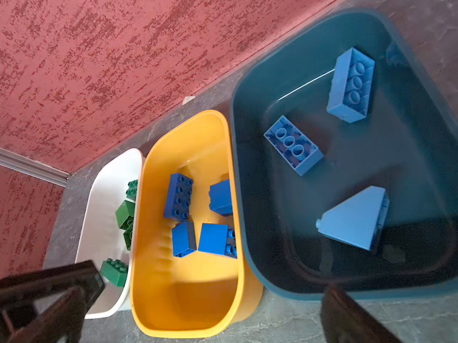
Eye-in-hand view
How far off are the gripper fingertips from the white container at pixel (101, 239)?
(A) 41.3 cm (B) 111.4 cm (C) 25.2 cm (D) 67.9 cm
(A)
How far are the tips of the gripper jaws from the teal container at pixel (406, 151)?
(A) 12.5 cm (B) 22.9 cm
(B)
Work out how far the gripper fingertips are from the yellow container at pixel (195, 293).
(A) 13.4 cm (B) 4.2 cm (C) 23.9 cm (D) 7.5 cm
(C)
